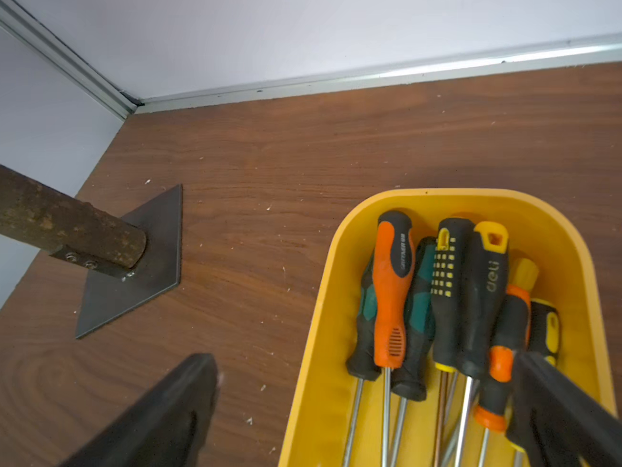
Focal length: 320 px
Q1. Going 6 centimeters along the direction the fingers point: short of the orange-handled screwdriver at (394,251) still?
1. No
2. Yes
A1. 2.

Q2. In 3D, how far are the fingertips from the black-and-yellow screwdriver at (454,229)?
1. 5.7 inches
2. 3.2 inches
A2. 1.

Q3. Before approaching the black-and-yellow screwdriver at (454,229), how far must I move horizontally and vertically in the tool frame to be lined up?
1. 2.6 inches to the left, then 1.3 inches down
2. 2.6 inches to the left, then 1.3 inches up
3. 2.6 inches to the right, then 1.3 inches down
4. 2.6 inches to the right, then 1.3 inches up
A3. 3.

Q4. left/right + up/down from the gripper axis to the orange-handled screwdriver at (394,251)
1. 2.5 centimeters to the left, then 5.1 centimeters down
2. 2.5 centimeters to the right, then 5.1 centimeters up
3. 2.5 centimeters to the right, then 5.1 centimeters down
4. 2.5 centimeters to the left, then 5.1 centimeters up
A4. 3.

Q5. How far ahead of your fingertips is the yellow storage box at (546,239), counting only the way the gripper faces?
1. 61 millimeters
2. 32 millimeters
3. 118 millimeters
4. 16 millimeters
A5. 3.

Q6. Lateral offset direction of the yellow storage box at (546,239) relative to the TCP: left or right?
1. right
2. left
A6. 1.

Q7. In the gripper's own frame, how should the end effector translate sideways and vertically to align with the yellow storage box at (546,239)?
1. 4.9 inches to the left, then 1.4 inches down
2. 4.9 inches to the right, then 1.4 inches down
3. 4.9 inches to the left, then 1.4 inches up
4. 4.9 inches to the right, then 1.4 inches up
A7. 2.

